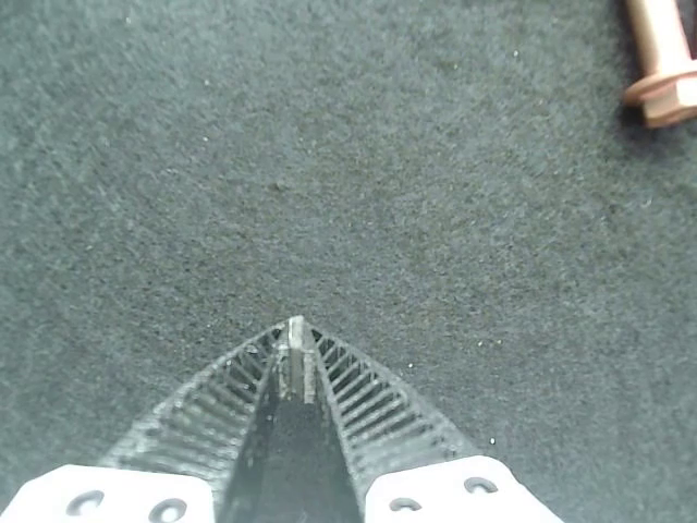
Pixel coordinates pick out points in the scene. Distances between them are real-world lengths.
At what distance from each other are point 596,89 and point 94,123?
5.71 inches

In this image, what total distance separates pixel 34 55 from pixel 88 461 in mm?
118

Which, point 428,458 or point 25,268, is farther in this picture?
point 25,268

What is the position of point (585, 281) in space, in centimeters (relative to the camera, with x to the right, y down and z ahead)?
(7.0, 0.7, 14.2)

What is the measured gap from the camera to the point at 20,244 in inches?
5.66

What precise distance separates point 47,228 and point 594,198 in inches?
6.20

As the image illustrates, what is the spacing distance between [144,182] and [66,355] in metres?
0.054

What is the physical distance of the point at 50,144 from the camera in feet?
0.473

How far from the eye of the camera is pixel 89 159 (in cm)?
14.4

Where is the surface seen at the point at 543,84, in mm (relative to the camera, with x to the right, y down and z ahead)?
(58, -49, 143)

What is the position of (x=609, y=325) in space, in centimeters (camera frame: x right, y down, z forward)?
(7.7, 2.0, 14.2)

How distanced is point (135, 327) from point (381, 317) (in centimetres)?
7.1

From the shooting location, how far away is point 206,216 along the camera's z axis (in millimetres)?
143

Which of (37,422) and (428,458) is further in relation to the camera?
(37,422)

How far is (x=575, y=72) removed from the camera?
0.470ft

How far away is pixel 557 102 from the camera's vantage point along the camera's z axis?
0.143 meters

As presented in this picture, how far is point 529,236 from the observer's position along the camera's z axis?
143mm

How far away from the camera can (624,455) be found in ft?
0.461

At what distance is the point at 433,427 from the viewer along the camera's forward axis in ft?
0.298

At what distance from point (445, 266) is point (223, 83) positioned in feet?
0.273
